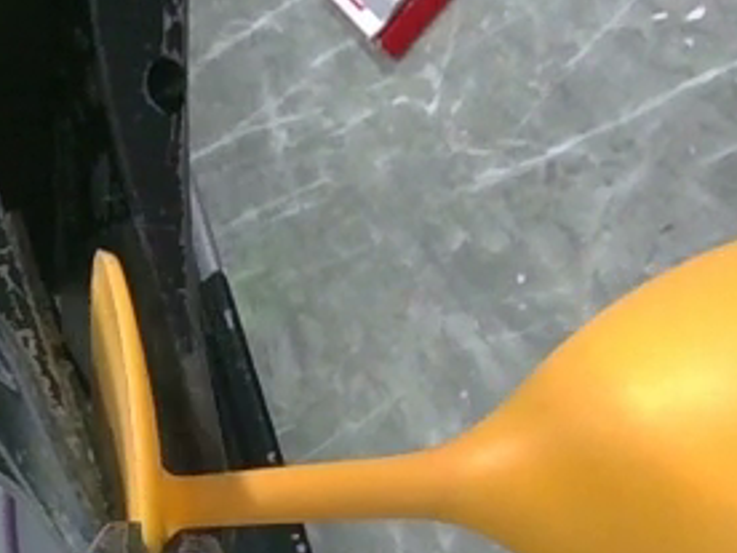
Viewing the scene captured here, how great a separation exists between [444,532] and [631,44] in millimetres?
178

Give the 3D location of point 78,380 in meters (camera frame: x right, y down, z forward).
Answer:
(-0.048, 0.017, 0.185)

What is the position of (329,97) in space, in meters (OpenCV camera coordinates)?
(-0.019, -0.076, 0.514)

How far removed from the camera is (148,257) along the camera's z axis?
0.626 feet

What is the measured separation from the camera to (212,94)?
0.573 meters

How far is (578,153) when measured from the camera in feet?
1.369

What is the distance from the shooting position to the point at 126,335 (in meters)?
0.166

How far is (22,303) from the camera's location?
18.2 cm

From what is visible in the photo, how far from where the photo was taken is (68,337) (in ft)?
0.619

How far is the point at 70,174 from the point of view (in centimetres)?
19.9

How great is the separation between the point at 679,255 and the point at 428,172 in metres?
0.115

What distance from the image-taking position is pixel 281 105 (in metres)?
0.533

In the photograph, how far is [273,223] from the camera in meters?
0.507

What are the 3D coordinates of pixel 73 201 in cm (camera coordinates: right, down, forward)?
(-5.2, -1.3, 19.9)
